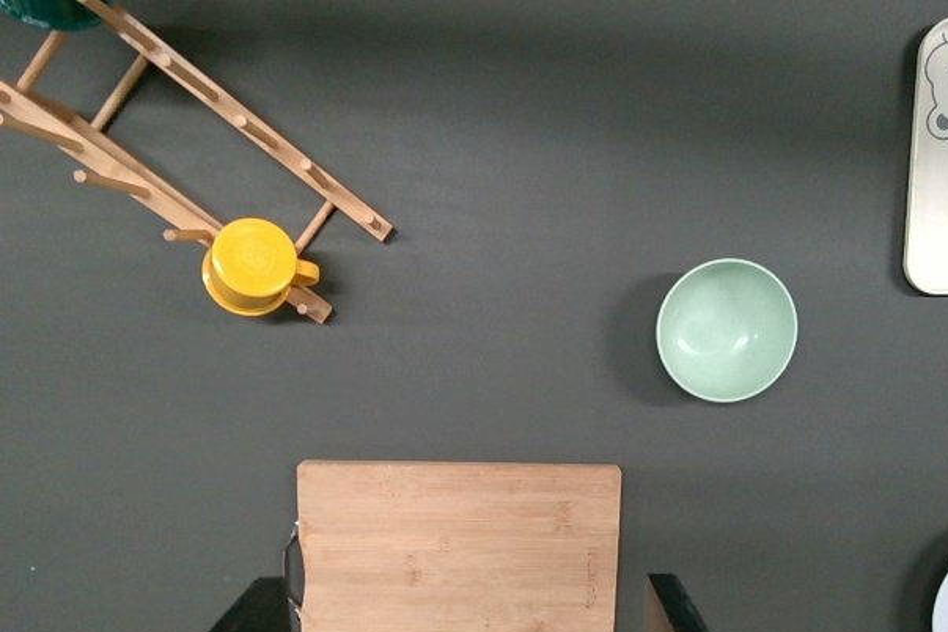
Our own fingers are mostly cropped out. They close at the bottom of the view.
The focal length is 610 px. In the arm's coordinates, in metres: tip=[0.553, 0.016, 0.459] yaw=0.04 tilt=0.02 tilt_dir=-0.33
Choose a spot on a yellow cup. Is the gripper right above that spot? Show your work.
Yellow cup: pixel (253, 266)
Where the gripper would land: (490, 401)
Error right in the image ≈ -0.191 m
Error up in the image ≈ 0.130 m
Image right, in the arm's axes = (cos(yaw), sin(yaw)) = (cos(0.04), sin(0.04)) = (0.999, 0.040)
Image up, in the arm's axes = (-sin(yaw), cos(yaw)) = (-0.040, 0.999)
Move = error right * image right + error up * image up = -0.191 * (0.999, 0.040) + 0.130 * (-0.040, 0.999) = (-0.196, 0.122) m
New position = tip + move = (0.553, 0.016) + (-0.196, 0.122) = (0.357, 0.138) m
Distance to move = sqrt((-0.196)^2 + 0.122^2) = 0.231 m
Lined up (within 0.02 m)? 0.231 >= 0.02, so no
